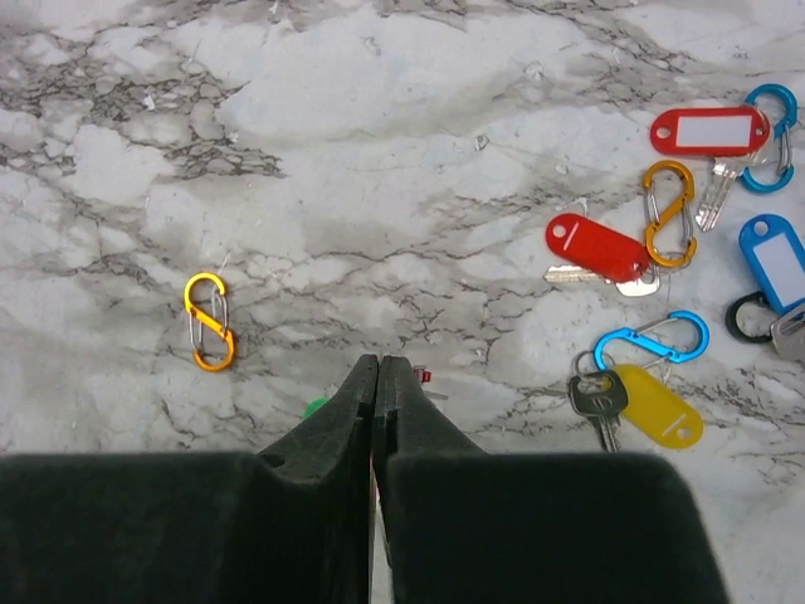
Input: Plotting raw top-origin pixel (x, y) centers on a standard y-up chart, which point sits nearer the chart's bottom, the silver key @ (566,273) or the yellow tag @ (658,412)?
A: the silver key B: the yellow tag
Output: A
Input: Would the silver key @ (566,273) have a smaller row number than the yellow tag @ (658,412) in an image array where row 0 is the top?
A: no B: yes
Output: B
